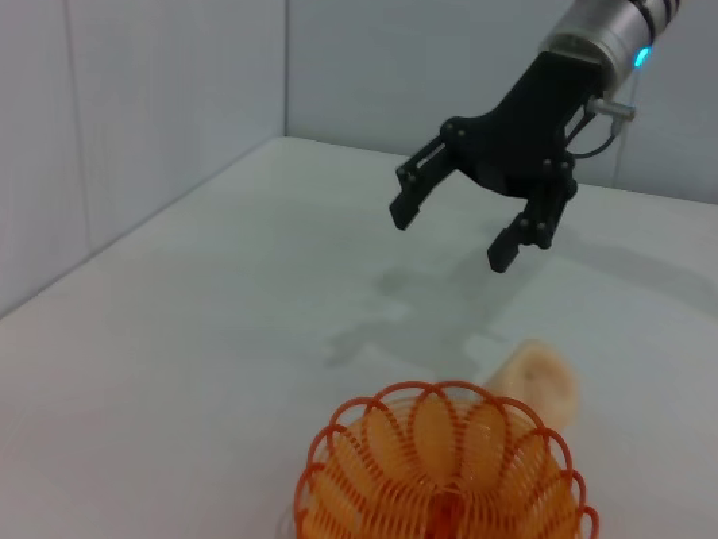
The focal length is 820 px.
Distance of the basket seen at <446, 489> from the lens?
41.7cm
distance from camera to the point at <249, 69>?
85.2cm
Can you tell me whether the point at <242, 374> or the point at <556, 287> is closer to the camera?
The point at <242, 374>
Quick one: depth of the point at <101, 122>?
63.2cm
